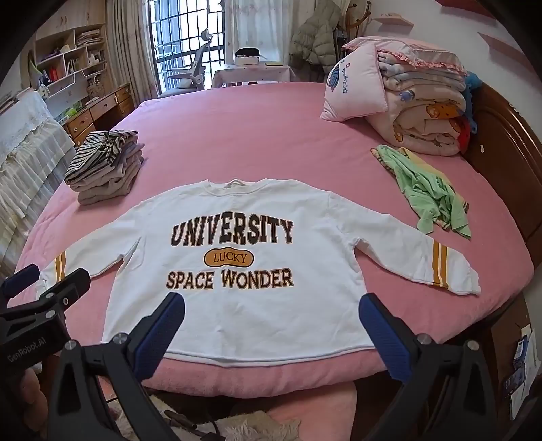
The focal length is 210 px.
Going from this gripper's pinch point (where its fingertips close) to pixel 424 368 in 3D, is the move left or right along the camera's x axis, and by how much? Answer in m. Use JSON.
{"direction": "right", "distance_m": 0.056}

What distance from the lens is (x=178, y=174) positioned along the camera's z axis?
0.56 meters

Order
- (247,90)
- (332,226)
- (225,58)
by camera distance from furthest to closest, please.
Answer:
(225,58)
(247,90)
(332,226)

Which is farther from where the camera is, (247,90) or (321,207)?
(247,90)

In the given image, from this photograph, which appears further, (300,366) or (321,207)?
(321,207)

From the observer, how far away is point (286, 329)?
0.30 metres

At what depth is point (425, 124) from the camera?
658 mm

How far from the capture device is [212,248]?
396mm

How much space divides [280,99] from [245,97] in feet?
0.69

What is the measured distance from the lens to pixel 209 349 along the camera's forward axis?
26.8 cm

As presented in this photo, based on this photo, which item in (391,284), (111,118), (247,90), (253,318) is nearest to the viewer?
(253,318)

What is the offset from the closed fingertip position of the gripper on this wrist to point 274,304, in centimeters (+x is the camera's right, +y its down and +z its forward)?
(0.2, 7.8, 19.5)

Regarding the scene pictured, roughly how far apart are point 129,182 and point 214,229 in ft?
1.23

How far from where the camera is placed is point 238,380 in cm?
25.4

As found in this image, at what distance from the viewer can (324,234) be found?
41.7 centimetres

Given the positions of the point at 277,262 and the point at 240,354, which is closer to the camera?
the point at 240,354

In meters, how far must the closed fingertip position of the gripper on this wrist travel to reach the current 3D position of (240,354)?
0.20

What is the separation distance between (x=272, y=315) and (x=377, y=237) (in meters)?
0.28

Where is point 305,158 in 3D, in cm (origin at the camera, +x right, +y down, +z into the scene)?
(10.4, -23.5, 61.6)

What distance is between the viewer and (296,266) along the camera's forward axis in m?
0.37

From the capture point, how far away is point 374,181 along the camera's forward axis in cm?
56.0

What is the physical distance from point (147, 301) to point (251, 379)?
22.5 cm

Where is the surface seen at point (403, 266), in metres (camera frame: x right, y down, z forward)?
(0.277, 0.069, 0.369)

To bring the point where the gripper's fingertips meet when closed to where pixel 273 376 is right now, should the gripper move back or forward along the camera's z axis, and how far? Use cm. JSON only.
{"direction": "forward", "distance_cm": 12.8}

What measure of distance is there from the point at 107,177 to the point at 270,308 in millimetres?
583

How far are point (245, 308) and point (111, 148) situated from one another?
0.55m

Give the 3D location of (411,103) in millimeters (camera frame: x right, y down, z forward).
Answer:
(588, -548, 594)
